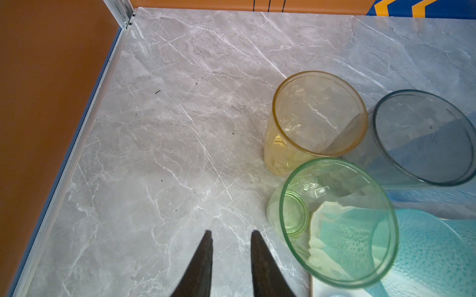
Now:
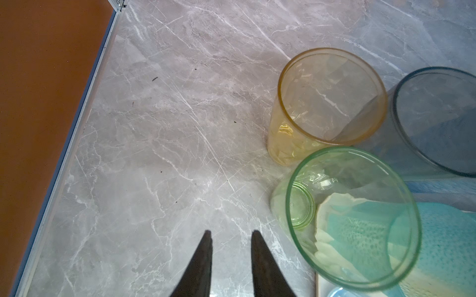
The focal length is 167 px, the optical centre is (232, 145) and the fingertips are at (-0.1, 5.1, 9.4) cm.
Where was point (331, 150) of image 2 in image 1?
[319, 161]
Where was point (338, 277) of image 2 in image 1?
[328, 277]
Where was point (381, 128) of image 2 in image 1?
[362, 143]
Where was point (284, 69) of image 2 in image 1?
[279, 87]
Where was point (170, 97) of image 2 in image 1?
[172, 109]
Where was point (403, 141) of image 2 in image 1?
[382, 154]
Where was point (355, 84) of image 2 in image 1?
[342, 101]
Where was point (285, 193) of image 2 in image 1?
[279, 201]
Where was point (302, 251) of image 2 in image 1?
[297, 257]
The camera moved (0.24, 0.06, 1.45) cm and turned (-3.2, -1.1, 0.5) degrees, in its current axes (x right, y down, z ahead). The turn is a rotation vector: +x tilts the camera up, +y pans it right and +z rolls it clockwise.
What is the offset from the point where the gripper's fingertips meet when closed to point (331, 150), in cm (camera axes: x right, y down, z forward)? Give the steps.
Match in image 1: (319, 161)
Lens distortion: small
Corrected for the turn = (319, 161) rotated by (3.2, 1.1, -0.5) degrees = (323, 151)
Shift in x = 323 - 331 = -8 px, too small to triangulate
Estimated depth ~ 12.1 cm
Right of the camera = (x - centre x) * depth / focal length = (331 - 232) * 12.1 / 167 = 7.2 cm
Down from the camera = (y - centre y) * depth / focal length = (150 - 145) * 12.1 / 167 = 0.4 cm
Offset = (right, down, depth) - fingertips = (7.2, 0.4, 12.1) - (-0.1, 5.1, 9.4) = (7.3, -4.7, 2.7) cm
Would the fingertips close on that exact spot? no
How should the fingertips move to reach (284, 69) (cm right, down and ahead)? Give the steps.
Match in image 1: (279, 87)
Lens distortion: small
Corrected for the turn = (279, 87) rotated by (3.2, 1.1, -0.5) degrees = (283, 76)
Shift in y = 76 - 69 = 7 px, too small to triangulate
Estimated depth ~ 14.3 cm
Right of the camera ~ 4.5 cm
Down from the camera ~ -6.1 cm
Offset = (right, down, depth) - fingertips = (4.5, -6.1, 14.3) - (-0.1, 5.1, 9.4) = (4.6, -11.2, 4.9) cm
Would the fingertips close on that exact spot? no
